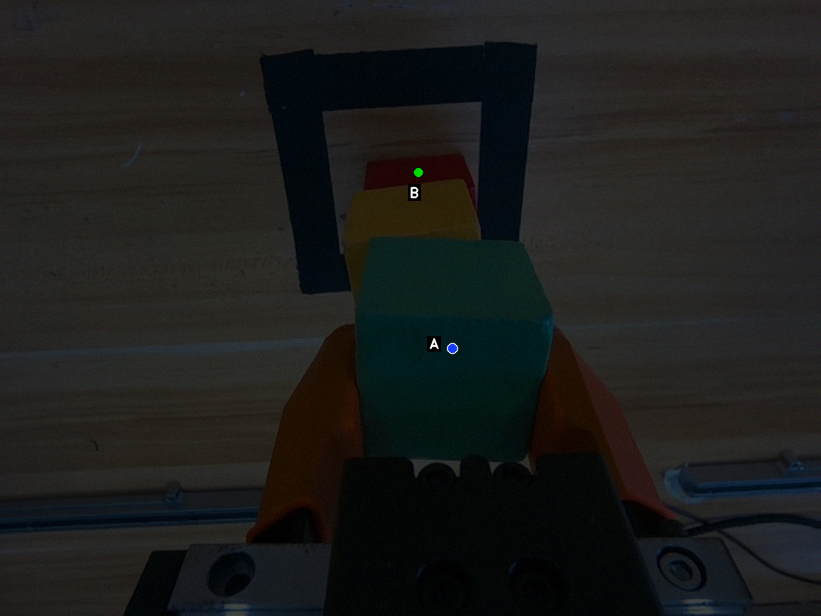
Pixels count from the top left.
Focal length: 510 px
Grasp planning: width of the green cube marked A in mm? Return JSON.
{"value_mm": 41}
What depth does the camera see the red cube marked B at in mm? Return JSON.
{"value_mm": 192}
